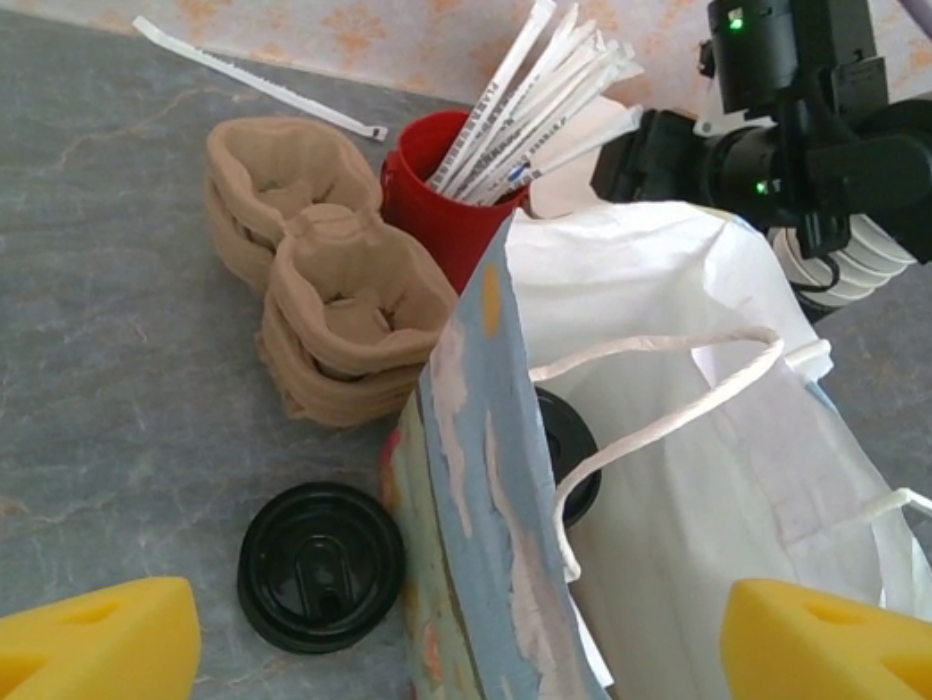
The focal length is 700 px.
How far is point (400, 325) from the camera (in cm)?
45.4
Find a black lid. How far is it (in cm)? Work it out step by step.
Pixel: (322, 550)
Edge pixels: (321, 483), (321, 652)
Apparent size = 652 − 483 = 169 px
Actual size ≈ 9.2 cm
Distance from the camera = focal length × actual size ÷ apparent size = 700 × 9.2 ÷ 169 = 38.1 cm
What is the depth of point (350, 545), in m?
0.408
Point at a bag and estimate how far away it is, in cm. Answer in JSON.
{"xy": [738, 479], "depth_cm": 31.0}
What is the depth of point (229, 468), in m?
0.453
